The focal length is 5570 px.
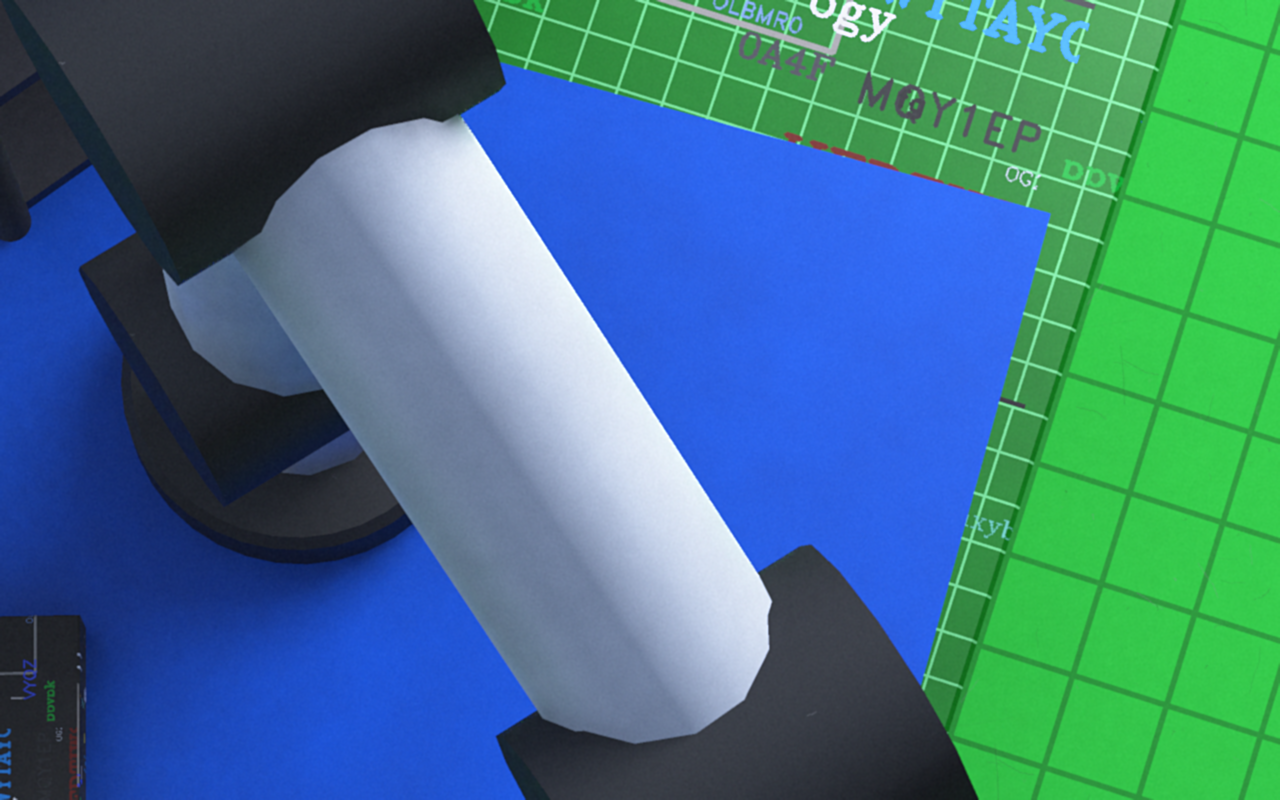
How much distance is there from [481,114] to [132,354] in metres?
0.229

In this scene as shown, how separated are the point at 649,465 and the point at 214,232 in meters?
0.149

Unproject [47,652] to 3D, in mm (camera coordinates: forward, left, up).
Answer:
(2084, 222, -94)

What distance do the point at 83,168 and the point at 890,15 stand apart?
12.57 inches

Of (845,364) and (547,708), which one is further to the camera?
(845,364)

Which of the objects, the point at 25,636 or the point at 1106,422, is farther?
the point at 1106,422

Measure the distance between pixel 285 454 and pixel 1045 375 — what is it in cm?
32.7

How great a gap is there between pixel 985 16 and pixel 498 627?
23.33 inches

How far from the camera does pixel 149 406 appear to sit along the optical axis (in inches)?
82.66

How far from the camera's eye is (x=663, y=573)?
1.638 metres

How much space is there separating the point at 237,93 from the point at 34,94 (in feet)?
1.953

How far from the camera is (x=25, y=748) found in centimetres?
207.6

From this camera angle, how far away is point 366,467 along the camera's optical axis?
2.095 meters

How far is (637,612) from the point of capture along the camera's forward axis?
1.637m

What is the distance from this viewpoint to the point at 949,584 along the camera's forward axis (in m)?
2.124

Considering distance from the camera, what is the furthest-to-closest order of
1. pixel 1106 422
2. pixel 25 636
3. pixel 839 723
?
pixel 1106 422, pixel 25 636, pixel 839 723

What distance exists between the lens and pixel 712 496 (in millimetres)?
2130

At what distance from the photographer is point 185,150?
5.148ft

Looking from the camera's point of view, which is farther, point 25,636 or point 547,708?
point 25,636

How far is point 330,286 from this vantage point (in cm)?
160.5

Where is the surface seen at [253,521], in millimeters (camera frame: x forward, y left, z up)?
(2090, 145, -46)

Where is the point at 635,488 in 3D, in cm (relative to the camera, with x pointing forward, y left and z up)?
(163.6, 0.1, -2.6)

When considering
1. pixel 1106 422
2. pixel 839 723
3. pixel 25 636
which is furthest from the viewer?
pixel 1106 422
